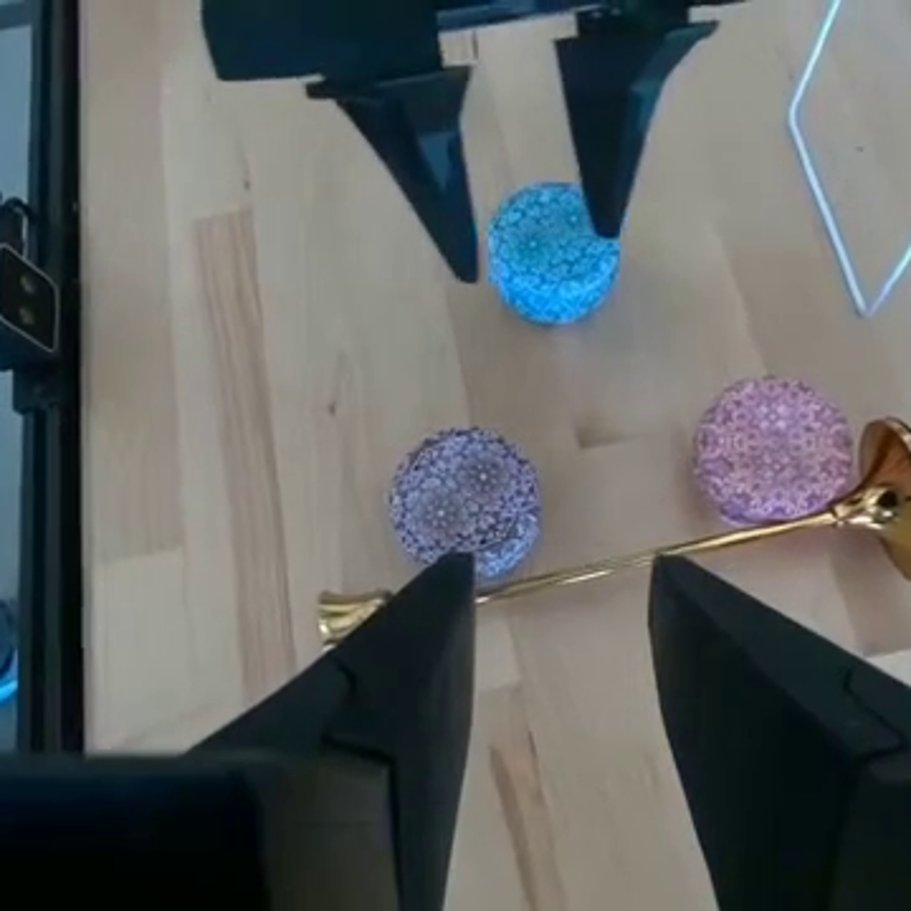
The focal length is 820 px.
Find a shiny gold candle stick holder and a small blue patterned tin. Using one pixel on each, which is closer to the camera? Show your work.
Shiny gold candle stick holder: at (894, 504), depth: about 31.6 cm
Small blue patterned tin: at (552, 261), depth: about 37.1 cm
Compare the depths: 31.6 < 37.1
Answer: shiny gold candle stick holder
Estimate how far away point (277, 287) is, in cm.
42.3
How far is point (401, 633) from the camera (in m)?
0.079
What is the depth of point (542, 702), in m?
0.343
